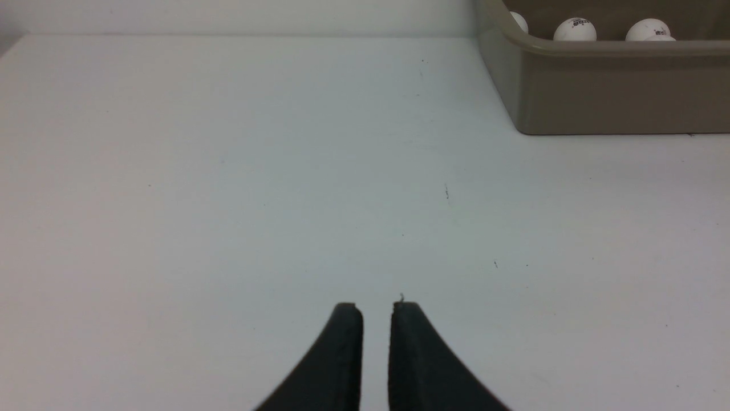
Pixel (x=238, y=337) farther than pixel (x=415, y=386) by (cm)? Leave out the unit. 19.1
Pixel (x=250, y=99) farther than pixel (x=657, y=335) by (cm)? Leave out the unit. 16.6
Pixel (x=618, y=264) farther than pixel (x=19, y=341) by (cm)? Leave out the unit. 5.6
